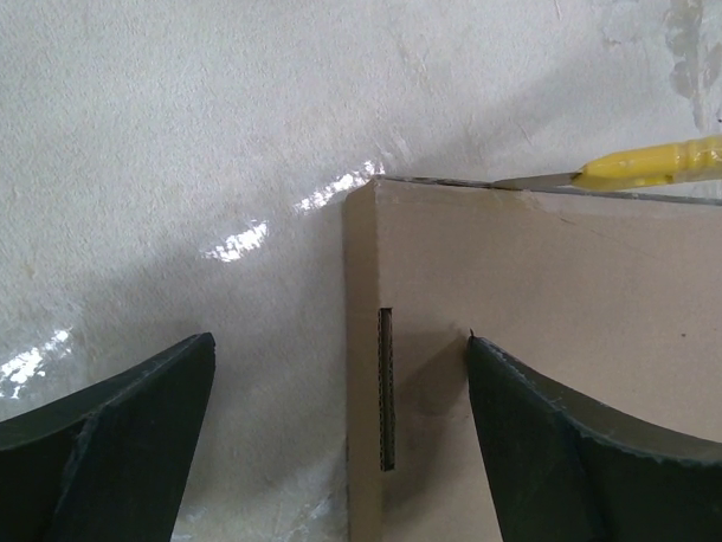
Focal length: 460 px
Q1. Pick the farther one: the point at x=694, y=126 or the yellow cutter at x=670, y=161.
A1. The point at x=694, y=126, it's more distant.

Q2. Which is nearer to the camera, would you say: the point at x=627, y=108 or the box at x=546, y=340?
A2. The box at x=546, y=340, I think.

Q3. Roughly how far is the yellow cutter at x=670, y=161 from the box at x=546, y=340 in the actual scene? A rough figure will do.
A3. Around 0.07 meters.

